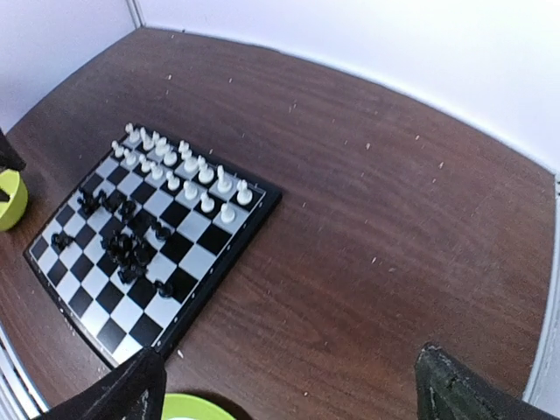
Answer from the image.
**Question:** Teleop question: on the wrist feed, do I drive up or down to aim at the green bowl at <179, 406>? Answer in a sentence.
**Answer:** Going by the hand-eye camera, the hand must shift toward the green bowl at <179, 406> down.

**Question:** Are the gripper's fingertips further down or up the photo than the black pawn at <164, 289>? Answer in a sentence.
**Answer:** The gripper's fingertips are further down in the photo.

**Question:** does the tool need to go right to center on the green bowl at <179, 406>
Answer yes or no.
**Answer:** no

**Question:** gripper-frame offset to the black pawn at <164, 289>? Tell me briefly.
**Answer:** Go 0.13 metres left, 0.11 metres down and 0.17 metres forward.

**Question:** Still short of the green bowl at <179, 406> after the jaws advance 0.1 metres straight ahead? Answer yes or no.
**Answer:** no

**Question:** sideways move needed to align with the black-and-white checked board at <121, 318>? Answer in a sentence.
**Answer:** Lining my fingers up with the black-and-white checked board takes a sideways move of 0.18 metres left.

